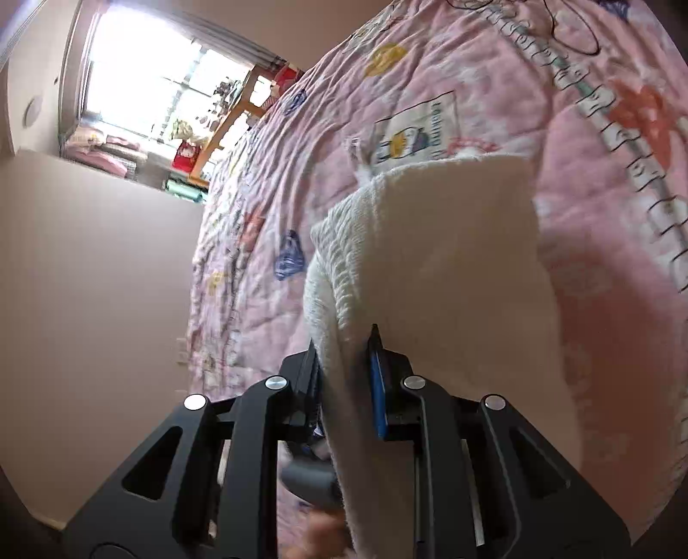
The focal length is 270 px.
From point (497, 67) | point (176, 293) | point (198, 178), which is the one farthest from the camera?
point (198, 178)

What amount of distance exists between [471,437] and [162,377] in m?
2.016

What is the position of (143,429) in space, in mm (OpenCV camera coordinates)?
(-1366, 1090, 1146)

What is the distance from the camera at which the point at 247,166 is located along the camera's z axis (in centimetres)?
90.9

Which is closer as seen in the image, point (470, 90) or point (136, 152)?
point (470, 90)

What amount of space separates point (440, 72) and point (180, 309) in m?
2.050

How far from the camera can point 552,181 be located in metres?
0.238

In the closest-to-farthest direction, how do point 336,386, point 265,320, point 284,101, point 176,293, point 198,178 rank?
point 336,386, point 265,320, point 284,101, point 176,293, point 198,178

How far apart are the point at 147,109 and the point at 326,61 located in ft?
8.386

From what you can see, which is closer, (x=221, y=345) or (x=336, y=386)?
(x=336, y=386)

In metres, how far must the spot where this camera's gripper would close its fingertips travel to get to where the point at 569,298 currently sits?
0.248

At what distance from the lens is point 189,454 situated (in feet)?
0.150

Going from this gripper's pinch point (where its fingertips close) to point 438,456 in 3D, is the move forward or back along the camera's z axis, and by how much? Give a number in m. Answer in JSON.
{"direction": "back", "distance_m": 0.079}

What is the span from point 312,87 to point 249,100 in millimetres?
1100

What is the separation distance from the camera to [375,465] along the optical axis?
8.5cm

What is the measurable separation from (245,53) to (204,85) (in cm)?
72.2

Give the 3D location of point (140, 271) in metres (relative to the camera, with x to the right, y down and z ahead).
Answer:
(-1.505, 0.018, 1.526)

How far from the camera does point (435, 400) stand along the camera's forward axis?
0.230 ft

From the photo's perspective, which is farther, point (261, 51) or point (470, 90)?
point (261, 51)

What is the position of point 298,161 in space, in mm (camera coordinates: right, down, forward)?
(-121, -273, 631)

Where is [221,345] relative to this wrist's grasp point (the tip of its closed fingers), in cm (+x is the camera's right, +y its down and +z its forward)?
(-37.9, 19.9, 59.4)

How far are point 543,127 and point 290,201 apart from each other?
21.54 inches

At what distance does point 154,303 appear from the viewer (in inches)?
60.89

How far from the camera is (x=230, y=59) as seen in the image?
1.521 meters

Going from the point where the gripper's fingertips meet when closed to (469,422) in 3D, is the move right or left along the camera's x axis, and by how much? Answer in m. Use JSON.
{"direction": "right", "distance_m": 0.037}

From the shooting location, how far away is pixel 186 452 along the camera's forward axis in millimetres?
46

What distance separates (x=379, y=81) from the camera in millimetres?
499
